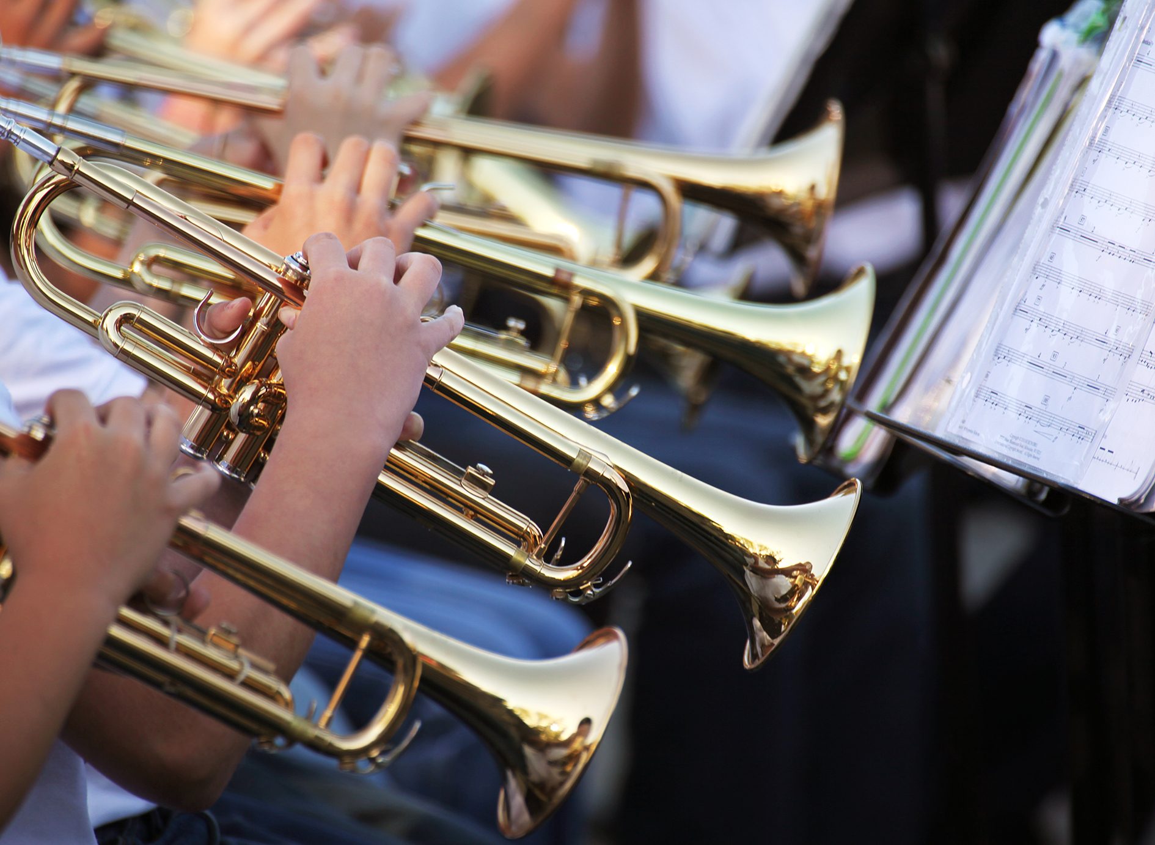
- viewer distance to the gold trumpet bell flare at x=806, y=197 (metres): 1.06
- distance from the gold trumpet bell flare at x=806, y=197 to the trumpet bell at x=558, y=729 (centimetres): 48
